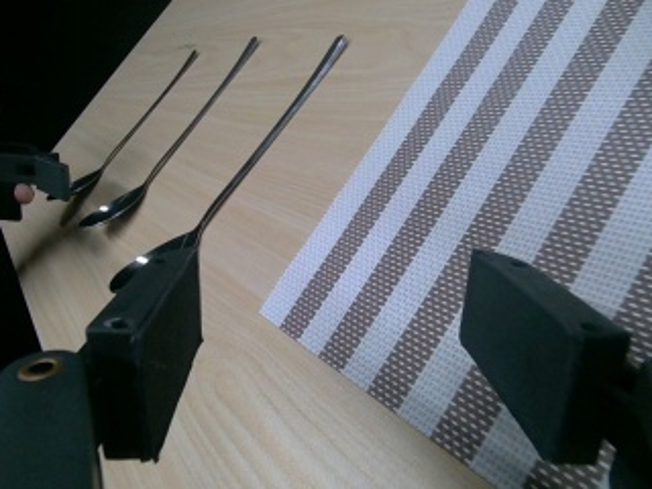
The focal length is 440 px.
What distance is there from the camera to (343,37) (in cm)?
24.6

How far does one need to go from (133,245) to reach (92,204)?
0.11 meters

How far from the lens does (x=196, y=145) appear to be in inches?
11.36

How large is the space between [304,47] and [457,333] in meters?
0.21

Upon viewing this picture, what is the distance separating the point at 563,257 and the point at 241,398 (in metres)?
0.11

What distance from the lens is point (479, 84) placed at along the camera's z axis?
173 millimetres

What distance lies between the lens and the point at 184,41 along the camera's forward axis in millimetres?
434

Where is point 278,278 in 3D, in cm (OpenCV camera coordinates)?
(-2.0, 1.4, 17.9)

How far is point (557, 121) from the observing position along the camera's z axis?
145mm

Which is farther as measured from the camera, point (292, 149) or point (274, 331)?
point (292, 149)

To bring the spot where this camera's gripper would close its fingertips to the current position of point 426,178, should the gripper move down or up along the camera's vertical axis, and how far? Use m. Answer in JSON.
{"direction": "up", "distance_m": 0.030}

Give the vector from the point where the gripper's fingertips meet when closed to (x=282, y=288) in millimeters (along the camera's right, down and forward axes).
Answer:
(-17, 11, 62)

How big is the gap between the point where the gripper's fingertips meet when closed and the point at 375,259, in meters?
0.05

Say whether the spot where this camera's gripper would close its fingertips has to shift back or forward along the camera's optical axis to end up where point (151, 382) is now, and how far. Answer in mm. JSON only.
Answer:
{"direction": "back", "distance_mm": 43}

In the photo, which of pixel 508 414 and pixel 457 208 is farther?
pixel 457 208

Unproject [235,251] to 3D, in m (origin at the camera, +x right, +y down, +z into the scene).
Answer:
(-0.043, 0.003, 0.204)

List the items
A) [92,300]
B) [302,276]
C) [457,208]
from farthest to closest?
[92,300], [302,276], [457,208]

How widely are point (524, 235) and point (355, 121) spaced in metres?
0.10

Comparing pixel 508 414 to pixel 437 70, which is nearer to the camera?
pixel 508 414

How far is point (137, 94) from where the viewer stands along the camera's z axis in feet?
1.41

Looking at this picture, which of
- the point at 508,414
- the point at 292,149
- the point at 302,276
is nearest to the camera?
the point at 508,414

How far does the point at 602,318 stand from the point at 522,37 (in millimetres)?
140

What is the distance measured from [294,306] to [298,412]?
0.04 metres

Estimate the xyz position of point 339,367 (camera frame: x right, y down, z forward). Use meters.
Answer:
(0.004, 0.039, 0.142)

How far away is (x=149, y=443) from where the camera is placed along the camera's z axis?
0.07 m

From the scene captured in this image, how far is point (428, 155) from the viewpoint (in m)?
0.17

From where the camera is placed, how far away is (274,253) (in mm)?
188
